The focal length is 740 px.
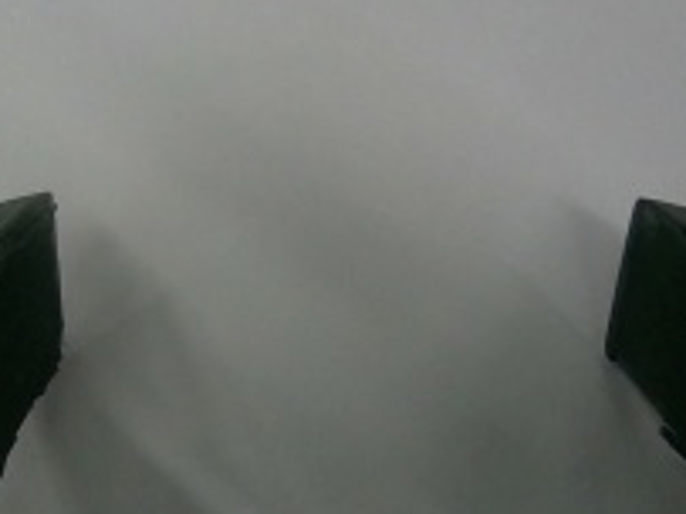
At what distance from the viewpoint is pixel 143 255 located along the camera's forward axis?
120mm

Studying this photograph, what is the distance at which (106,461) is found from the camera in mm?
108

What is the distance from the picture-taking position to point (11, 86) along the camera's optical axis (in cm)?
12.9

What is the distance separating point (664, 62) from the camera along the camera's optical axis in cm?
14.6

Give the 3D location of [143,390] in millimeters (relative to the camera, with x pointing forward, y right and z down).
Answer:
(112, -31, 21)

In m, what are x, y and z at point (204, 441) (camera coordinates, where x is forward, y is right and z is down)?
(0.110, -0.021, 0.027)

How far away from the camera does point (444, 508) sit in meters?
0.111

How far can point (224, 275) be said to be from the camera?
0.394ft

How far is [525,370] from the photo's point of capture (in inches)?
4.71

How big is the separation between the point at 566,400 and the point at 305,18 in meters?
0.083

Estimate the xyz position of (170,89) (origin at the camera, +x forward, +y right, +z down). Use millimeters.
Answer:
(132, -32, -31)

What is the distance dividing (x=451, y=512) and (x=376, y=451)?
1.3 centimetres

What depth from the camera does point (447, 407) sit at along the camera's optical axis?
11.6 cm

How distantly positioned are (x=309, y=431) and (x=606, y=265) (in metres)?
0.057

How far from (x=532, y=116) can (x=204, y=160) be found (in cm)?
6.1

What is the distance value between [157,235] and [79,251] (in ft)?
0.043

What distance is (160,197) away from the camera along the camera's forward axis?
0.124m
